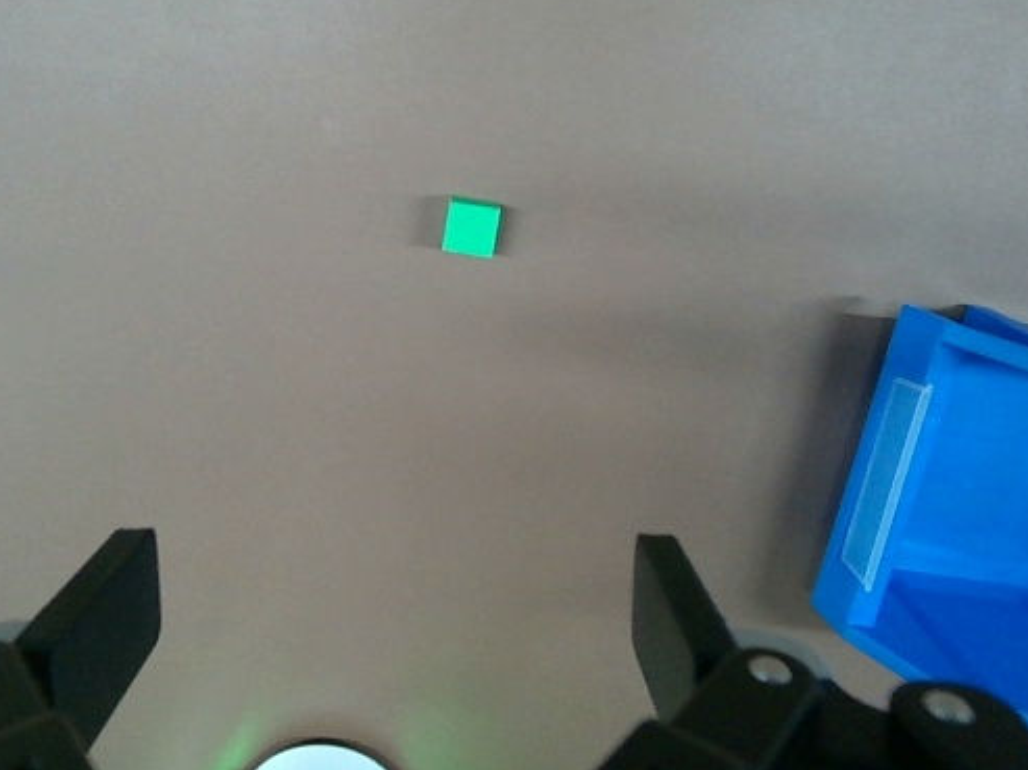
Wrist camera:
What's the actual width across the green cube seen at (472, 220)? 3.4 centimeters.
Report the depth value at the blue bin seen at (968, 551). 63.3 centimeters.
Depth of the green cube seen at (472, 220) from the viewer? 55.1 centimeters.
